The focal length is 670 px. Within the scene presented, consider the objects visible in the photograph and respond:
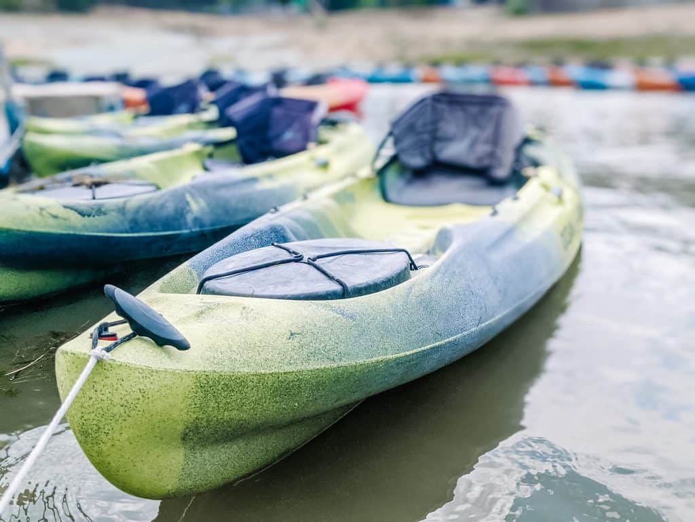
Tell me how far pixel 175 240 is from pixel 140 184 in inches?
21.8

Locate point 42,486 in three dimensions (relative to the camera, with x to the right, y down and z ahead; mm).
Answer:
(-1184, 876, 2598)

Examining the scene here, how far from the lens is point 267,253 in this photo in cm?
296

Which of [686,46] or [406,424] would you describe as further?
[686,46]

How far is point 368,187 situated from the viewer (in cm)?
509

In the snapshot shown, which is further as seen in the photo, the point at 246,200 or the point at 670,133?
the point at 670,133

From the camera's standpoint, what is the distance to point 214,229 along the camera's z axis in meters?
4.85

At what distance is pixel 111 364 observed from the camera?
2066mm

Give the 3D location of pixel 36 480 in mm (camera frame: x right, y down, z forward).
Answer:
(-1227, 866, 2641)

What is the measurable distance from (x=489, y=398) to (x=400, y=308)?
909mm

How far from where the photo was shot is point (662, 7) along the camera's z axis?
24594 mm

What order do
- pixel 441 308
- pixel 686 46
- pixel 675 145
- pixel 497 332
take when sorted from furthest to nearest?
pixel 686 46 > pixel 675 145 > pixel 497 332 > pixel 441 308

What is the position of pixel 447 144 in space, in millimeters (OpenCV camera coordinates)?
(855, -994, 5715)

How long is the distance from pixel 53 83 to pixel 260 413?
11388 mm

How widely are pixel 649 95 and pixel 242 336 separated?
13859mm

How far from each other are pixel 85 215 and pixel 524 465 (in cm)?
298

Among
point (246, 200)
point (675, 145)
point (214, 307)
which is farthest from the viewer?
point (675, 145)

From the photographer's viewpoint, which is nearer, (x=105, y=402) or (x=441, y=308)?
(x=105, y=402)

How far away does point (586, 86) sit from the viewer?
48.4 feet

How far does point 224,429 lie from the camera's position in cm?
229

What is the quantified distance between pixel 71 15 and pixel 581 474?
31005 millimetres

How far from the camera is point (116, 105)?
31.9 ft

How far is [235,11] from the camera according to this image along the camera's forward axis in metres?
36.1
